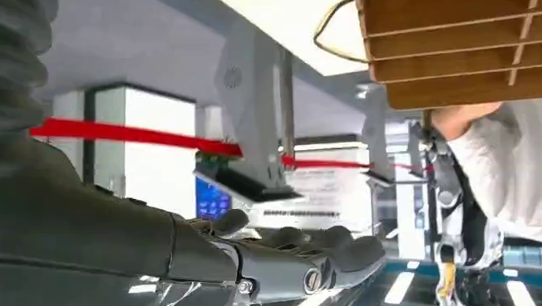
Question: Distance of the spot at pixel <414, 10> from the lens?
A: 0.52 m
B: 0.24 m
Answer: B

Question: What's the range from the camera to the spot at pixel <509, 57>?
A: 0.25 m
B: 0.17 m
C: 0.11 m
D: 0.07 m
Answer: A

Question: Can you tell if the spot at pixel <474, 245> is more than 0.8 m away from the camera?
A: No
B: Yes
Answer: B

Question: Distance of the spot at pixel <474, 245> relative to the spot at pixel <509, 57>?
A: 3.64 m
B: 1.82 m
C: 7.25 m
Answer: B

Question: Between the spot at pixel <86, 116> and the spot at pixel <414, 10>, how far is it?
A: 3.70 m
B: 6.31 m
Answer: A

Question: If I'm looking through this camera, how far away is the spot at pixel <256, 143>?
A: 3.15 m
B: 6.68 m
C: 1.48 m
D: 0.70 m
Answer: C

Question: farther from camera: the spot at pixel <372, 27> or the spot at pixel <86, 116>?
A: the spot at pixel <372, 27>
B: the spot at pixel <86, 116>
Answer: B

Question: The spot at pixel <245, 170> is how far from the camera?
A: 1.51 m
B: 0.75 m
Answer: A

